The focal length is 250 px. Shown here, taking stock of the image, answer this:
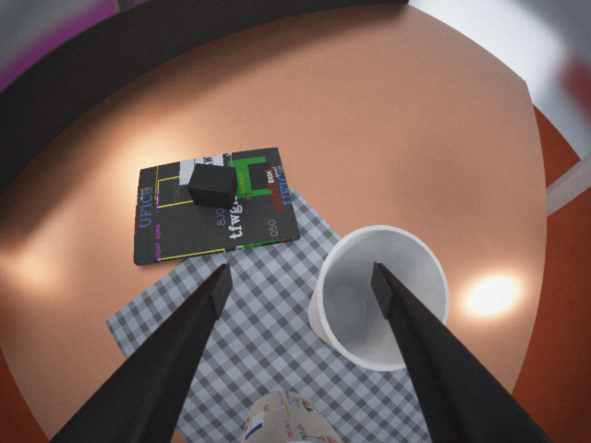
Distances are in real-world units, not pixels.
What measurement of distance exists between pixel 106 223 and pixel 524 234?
0.615m

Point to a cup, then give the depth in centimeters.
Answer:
(357,297), 23.1 centimeters

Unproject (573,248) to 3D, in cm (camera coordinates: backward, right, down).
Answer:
(-118.0, 239.3, 23.4)

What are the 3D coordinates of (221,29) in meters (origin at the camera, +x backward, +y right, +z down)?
(-0.423, -0.164, -0.422)

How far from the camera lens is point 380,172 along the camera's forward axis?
12.17 inches

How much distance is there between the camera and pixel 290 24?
50.6cm

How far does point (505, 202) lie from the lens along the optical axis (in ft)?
1.072

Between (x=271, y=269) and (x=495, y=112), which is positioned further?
(x=495, y=112)

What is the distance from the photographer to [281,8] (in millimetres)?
490

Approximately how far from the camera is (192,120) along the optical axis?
12.35 inches

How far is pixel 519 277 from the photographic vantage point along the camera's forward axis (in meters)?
0.267

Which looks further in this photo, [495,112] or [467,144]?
[495,112]

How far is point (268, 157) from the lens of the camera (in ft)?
0.933

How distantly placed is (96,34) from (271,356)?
20.15 inches

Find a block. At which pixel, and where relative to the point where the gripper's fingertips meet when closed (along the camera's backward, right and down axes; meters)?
[213,185], offset (-0.090, -0.079, -0.062)

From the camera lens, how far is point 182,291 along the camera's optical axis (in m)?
0.217

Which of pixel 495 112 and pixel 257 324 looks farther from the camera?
pixel 495 112

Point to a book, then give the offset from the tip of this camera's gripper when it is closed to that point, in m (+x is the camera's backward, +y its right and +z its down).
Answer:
[211,227], offset (-0.107, -0.086, -0.023)

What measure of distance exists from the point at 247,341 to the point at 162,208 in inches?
6.32

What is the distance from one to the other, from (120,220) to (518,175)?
68.2 centimetres
